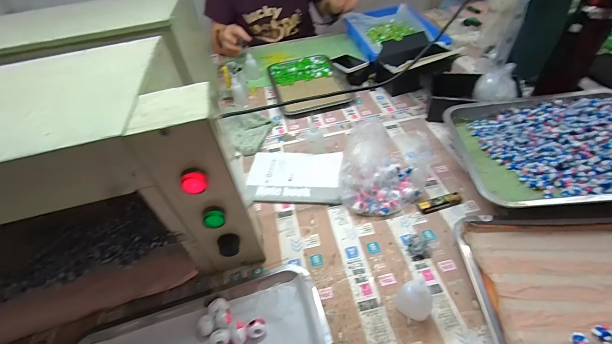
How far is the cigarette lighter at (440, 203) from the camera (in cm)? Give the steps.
Endpoints: (418, 209), (462, 196)
Actual size ≈ 8.2 cm
Apparent size = √((462 − 418)² + (209 − 196)²) = 46 px
Focal length ≈ 290 px
Depth = focal length × actual size / apparent size = 290 × 8.2 / 46 = 51.7 cm
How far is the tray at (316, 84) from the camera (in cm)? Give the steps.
Endpoints: (275, 94), (345, 77)
Actual size ≈ 22.0 cm
Apparent size = √((345 − 275)² + (94 − 77)²) = 72 px
Depth = focal length × actual size / apparent size = 290 × 22.0 / 72 = 88.6 cm
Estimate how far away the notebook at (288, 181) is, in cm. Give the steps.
Endpoints: (247, 176), (339, 178)
Actual size ≈ 19.4 cm
Apparent size = √((339 − 247)² + (178 − 176)²) = 92 px
Depth = focal length × actual size / apparent size = 290 × 19.4 / 92 = 61.2 cm
